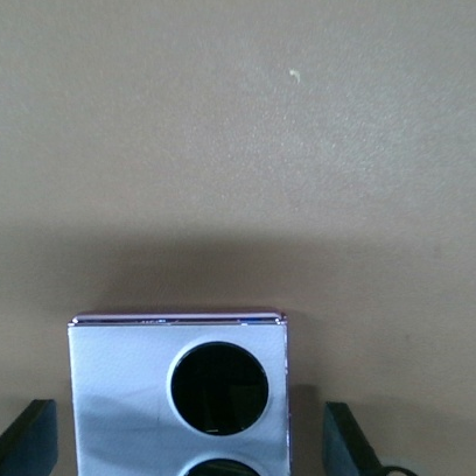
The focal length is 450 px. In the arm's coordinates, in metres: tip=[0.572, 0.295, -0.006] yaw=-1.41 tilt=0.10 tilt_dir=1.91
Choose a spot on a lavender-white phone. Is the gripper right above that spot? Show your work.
Lavender-white phone: pixel (128, 417)
Going straight down, the gripper lands at: (191, 411)
Error right in the picture ≈ -0.018 m
Error up in the picture ≈ 0.006 m
Picture right, in the arm's axes = (cos(yaw), sin(yaw)) = (cos(-1.41), sin(-1.41)) = (0.160, -0.987)
Picture up, in the arm's axes = (-sin(yaw), cos(yaw)) = (0.987, 0.160)
Move = error right × picture right + error up × picture up = -0.018 × (0.160, -0.987) + 0.006 × (0.987, 0.160) = (0.003, 0.019) m
New position = tip + move = (0.572, 0.295) + (0.003, 0.019) = (0.575, 0.314) m
Distance to move = √(0.003² + 0.019²) = 0.019 m
Lined up (within 0.02 m)? 0.019 < 0.02, so yes
